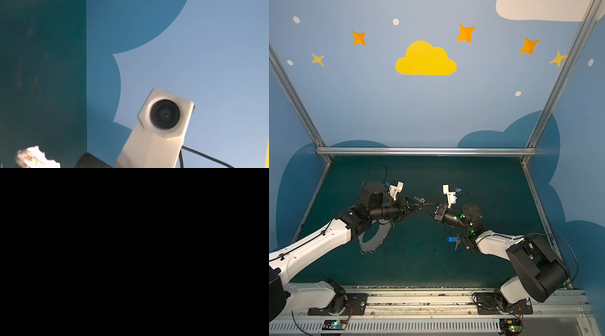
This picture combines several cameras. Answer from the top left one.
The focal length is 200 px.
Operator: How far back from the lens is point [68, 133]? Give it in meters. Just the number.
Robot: 0.523
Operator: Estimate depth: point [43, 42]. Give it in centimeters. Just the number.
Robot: 42.6
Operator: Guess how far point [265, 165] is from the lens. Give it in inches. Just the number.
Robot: 25.1
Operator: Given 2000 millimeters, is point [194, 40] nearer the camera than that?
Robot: yes
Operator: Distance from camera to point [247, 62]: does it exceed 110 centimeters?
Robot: no
